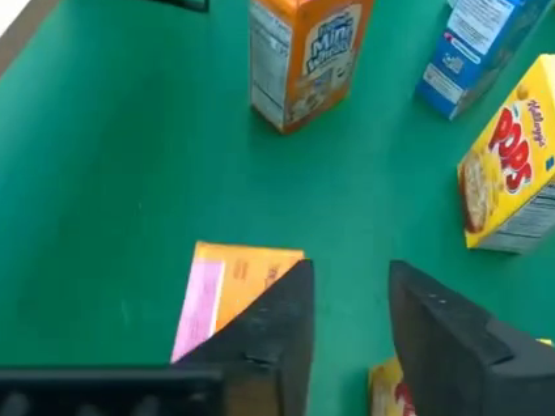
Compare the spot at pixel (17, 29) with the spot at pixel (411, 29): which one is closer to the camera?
The spot at pixel (17, 29)
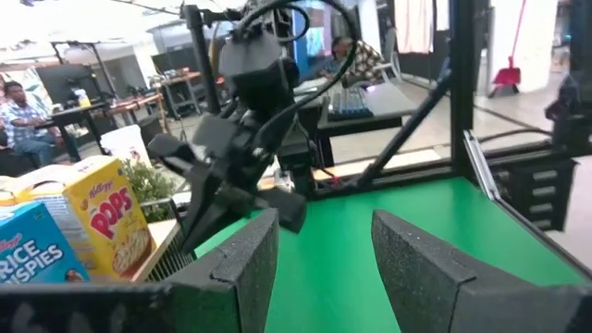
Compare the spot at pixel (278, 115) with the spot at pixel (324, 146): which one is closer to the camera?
The spot at pixel (278, 115)
